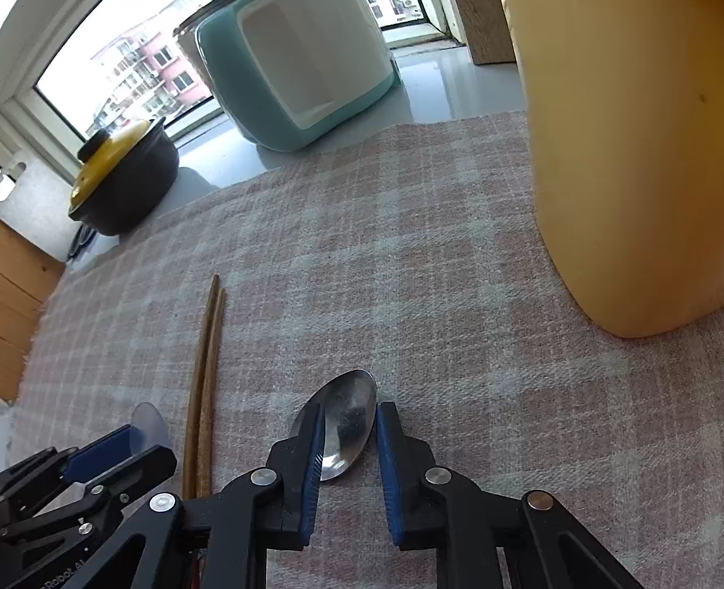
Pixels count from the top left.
the point at (189, 261) vs the point at (427, 314) nearer - The point at (427, 314).
farther target (the metal spoon near (349, 425), the point at (595, 170)) - The metal spoon near (349, 425).
the point at (214, 249) depth estimate - 22.4 cm.
